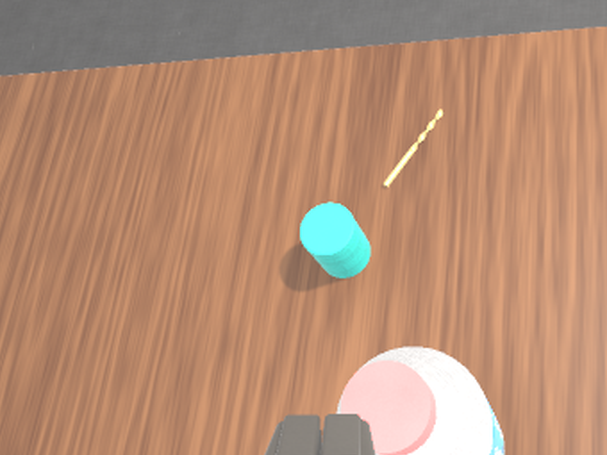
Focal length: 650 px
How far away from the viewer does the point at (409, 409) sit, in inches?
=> The point at (409, 409) has a depth from the camera of 8.0 inches.
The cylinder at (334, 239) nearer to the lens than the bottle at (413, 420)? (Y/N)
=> N
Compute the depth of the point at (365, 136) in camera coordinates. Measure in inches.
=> Measured from the camera, the point at (365, 136) is 16.9 inches away.
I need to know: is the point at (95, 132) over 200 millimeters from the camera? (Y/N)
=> Y
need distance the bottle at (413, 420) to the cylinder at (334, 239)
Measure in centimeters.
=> A string stretched from the bottle at (413, 420) to the cylinder at (334, 239) would measure 16.8 centimeters.
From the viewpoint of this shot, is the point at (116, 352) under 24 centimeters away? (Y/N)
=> N
